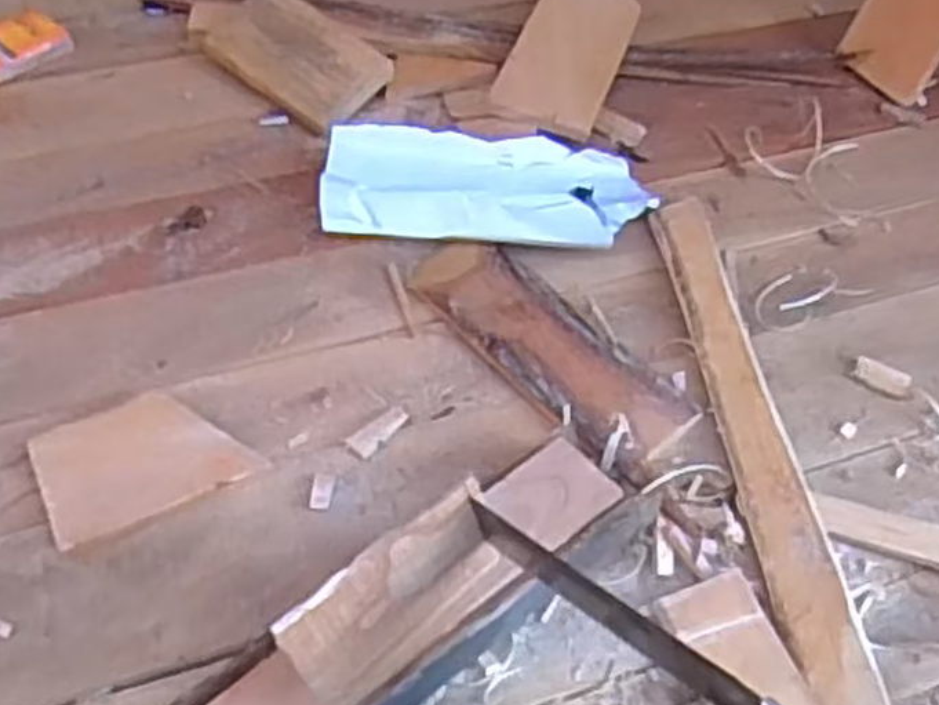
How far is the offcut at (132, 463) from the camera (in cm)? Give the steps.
Edges: (53, 544), (268, 461)
True size ≈ 15.5 cm
Apparent size = sqrt((268 - 53)^2 + (544 - 461)^2) = 230 px
Focal length ≈ 1070 px
Distance = focal length * true size / apparent size = 1070 * 15.5 / 230 = 72.1 cm
